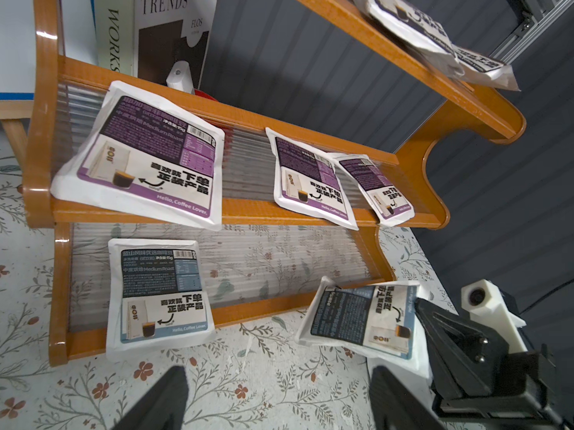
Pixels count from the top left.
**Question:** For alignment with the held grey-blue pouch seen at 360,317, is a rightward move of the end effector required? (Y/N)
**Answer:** Y.

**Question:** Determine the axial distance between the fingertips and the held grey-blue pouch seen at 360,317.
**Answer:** 123mm along the approach axis.

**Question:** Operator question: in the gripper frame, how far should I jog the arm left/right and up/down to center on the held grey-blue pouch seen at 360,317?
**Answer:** The gripper should go 79mm right and 91mm down.

